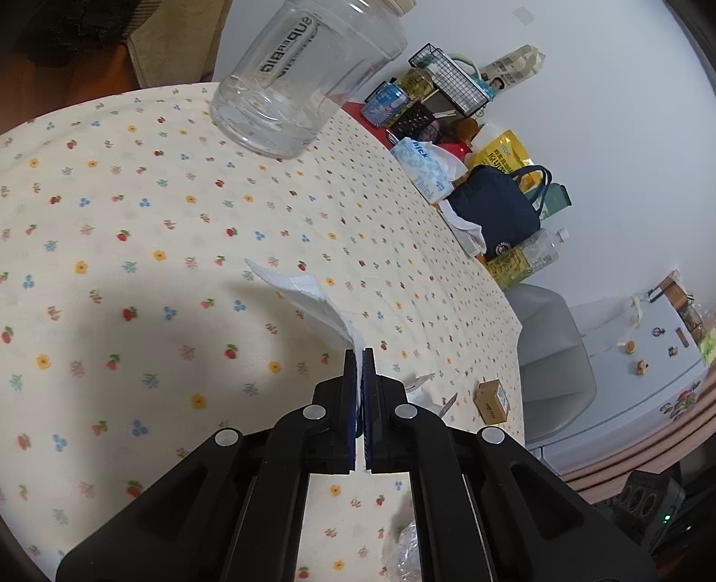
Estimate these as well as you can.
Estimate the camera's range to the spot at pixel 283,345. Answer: 156 mm
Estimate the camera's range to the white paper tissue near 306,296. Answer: 139 mm
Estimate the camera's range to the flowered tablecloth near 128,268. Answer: 106 mm
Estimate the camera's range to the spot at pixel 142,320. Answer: 103 mm
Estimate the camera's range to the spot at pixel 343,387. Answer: 93 mm
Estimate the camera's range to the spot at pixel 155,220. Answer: 128 mm
